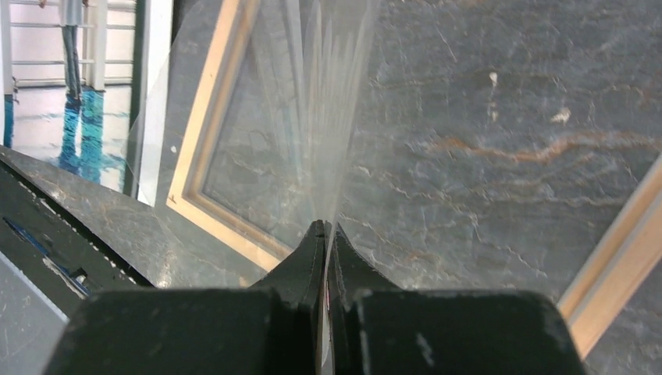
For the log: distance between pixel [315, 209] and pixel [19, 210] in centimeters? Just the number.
43.5
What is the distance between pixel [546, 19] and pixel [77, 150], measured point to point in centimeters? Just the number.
46.6
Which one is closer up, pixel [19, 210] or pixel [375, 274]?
pixel [375, 274]
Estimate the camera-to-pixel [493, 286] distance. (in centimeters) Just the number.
23.5
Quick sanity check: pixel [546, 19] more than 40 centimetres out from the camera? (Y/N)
N
